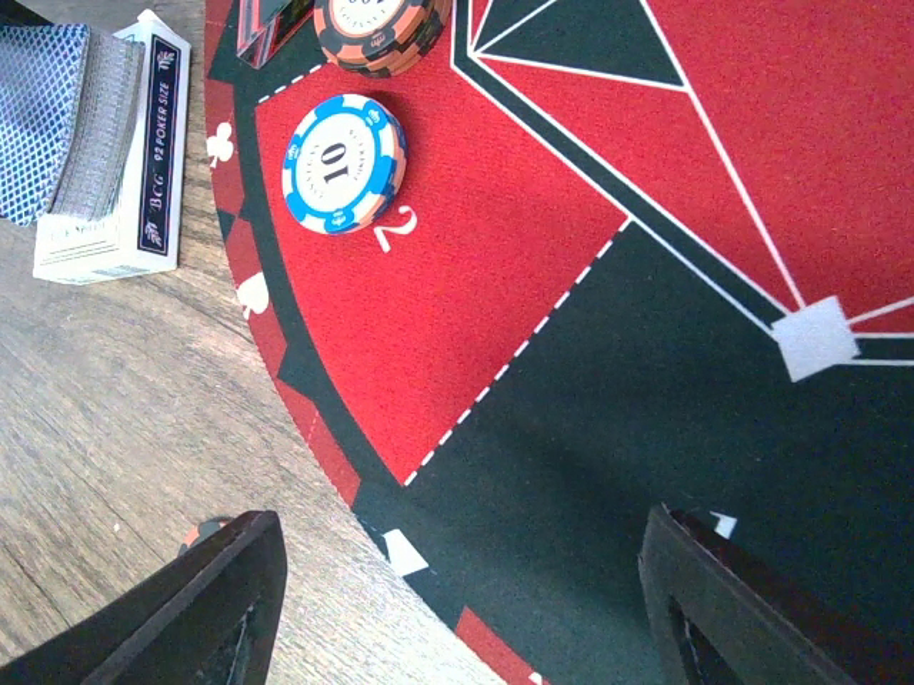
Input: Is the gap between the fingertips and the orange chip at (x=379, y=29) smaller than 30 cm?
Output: yes
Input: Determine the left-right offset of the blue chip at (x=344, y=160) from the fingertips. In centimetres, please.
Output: 3.3 cm left
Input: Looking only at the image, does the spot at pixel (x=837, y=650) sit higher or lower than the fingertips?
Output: lower
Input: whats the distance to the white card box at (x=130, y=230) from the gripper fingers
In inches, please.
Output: 6.5 in
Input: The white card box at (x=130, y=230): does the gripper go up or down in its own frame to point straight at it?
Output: up
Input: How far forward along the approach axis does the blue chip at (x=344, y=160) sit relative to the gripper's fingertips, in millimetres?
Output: 90 mm
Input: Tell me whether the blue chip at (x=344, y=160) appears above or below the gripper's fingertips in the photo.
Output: above
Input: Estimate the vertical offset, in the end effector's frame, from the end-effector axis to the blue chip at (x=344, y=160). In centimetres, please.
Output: 5.2 cm up
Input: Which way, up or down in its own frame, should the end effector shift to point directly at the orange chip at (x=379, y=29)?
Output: up
